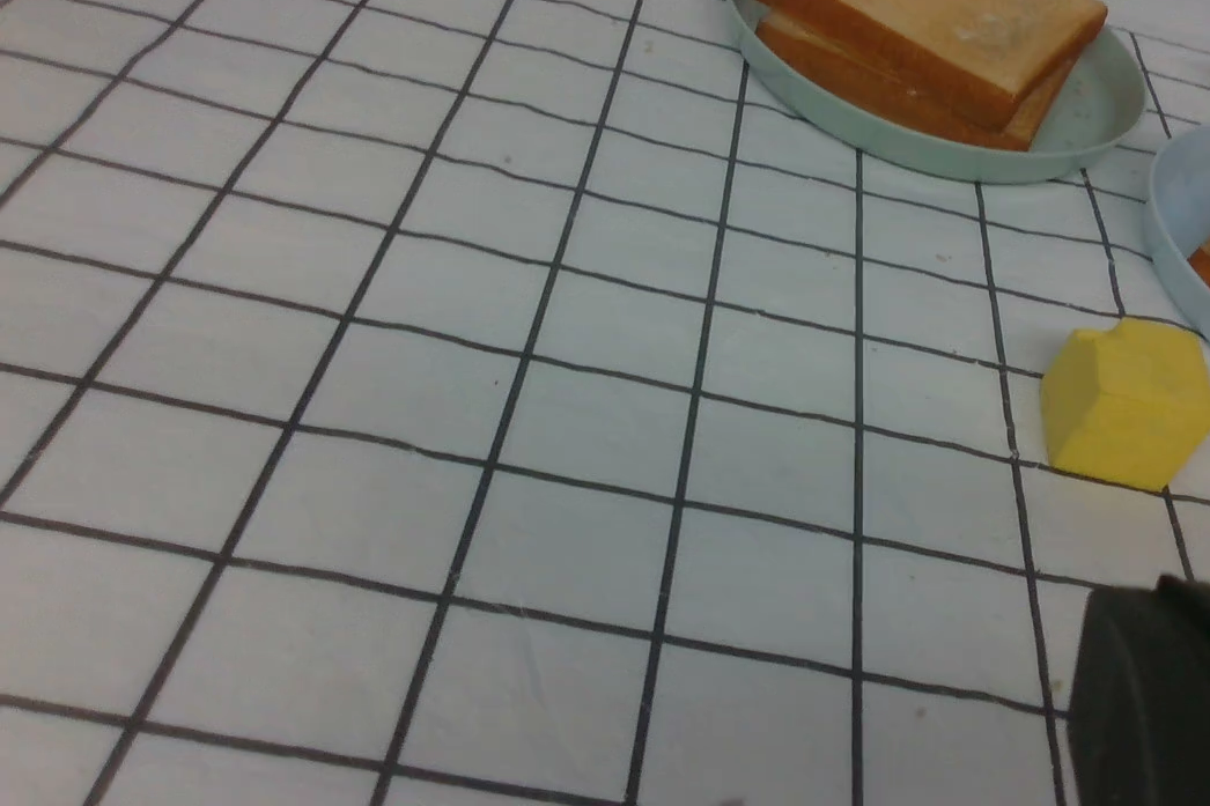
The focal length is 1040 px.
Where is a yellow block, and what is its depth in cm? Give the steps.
Location: (1127, 403)
Endpoints: (1110, 483), (1148, 321)
Size in the image = √((1148 − 1110)² + (483 − 321)²) = 166 px
Actual size ≈ 5.1 cm
Distance = focal length × actual size ÷ size in the image = 1040 × 5.1 ÷ 166 = 32.0 cm
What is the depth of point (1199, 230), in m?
0.45
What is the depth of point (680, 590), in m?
0.26
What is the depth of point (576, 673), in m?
0.24
